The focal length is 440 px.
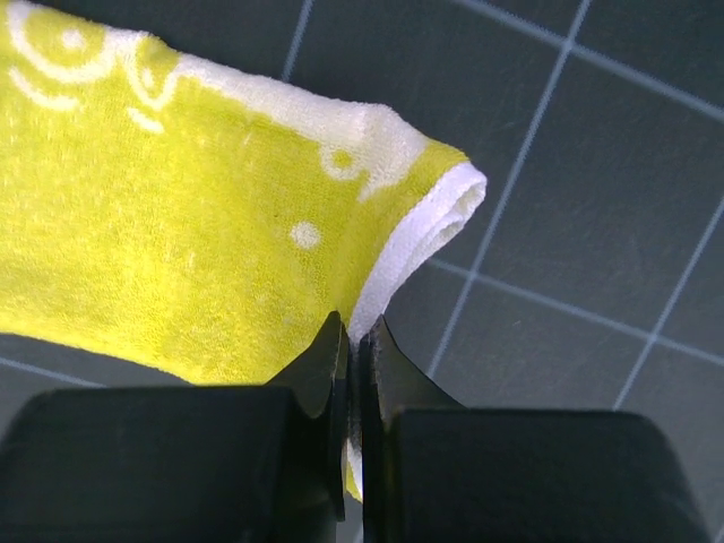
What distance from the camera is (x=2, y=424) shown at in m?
0.211

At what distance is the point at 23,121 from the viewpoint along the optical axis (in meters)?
0.169

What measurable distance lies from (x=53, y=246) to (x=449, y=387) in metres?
0.190

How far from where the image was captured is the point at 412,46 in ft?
0.606

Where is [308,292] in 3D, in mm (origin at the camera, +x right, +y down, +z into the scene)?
(-21, 8, 171)

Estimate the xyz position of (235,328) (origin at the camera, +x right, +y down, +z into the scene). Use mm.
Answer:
(-52, 24, 181)

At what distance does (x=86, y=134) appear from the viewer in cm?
17.1

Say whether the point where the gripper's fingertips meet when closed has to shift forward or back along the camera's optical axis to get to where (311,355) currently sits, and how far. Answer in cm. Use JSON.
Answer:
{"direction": "back", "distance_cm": 4.6}

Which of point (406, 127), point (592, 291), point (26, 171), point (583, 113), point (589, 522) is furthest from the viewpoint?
point (592, 291)

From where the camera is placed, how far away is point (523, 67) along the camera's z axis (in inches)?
7.48

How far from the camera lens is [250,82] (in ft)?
0.534

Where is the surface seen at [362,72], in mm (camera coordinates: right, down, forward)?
(-1, -83, 186)

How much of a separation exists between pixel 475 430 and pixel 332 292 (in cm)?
13.4

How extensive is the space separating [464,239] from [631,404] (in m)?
0.133

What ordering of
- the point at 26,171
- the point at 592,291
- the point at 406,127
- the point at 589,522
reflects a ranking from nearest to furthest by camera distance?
the point at 589,522
the point at 406,127
the point at 26,171
the point at 592,291

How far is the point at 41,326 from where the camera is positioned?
18.6cm

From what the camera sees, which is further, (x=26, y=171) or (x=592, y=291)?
(x=592, y=291)

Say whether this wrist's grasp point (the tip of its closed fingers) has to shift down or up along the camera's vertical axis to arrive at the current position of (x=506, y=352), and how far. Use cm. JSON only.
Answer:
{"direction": "down", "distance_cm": 2.3}

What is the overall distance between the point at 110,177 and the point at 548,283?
0.655 feet

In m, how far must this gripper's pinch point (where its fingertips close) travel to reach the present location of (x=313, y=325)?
0.028

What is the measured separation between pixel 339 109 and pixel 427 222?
61 mm

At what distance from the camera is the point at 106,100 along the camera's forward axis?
0.548 ft

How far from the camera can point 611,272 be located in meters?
0.216

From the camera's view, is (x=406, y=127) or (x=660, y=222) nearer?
(x=406, y=127)

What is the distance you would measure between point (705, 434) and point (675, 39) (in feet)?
0.679

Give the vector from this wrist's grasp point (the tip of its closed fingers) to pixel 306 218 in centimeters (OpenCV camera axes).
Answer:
(-1.9, -3.8, 1.7)

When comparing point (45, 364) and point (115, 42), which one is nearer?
point (115, 42)
